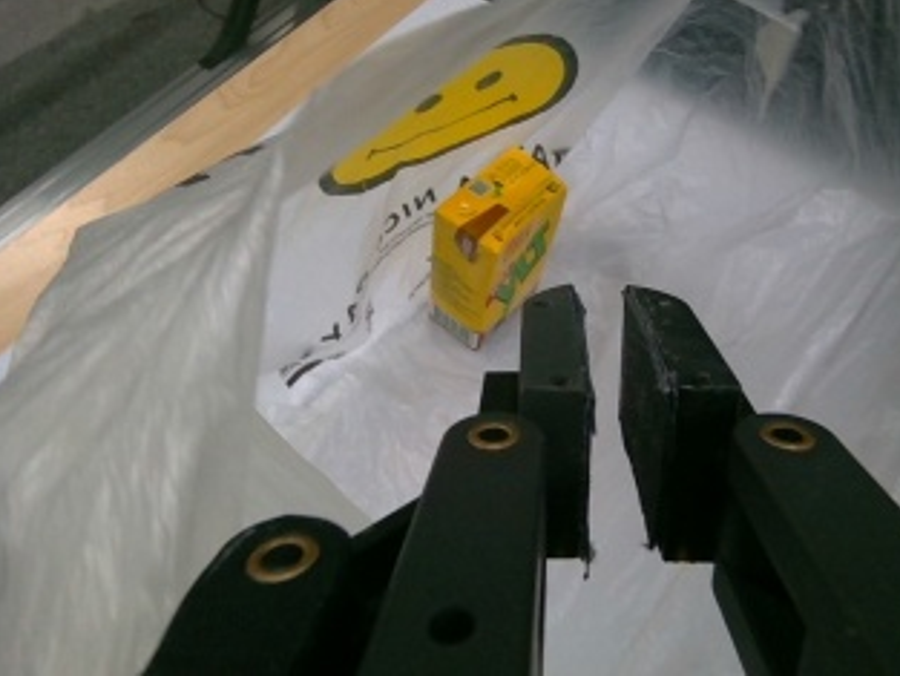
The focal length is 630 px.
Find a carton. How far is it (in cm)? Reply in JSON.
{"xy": [496, 245], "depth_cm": 30.6}
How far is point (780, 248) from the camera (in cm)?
46.9
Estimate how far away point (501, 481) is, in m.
0.07
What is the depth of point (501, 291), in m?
0.36
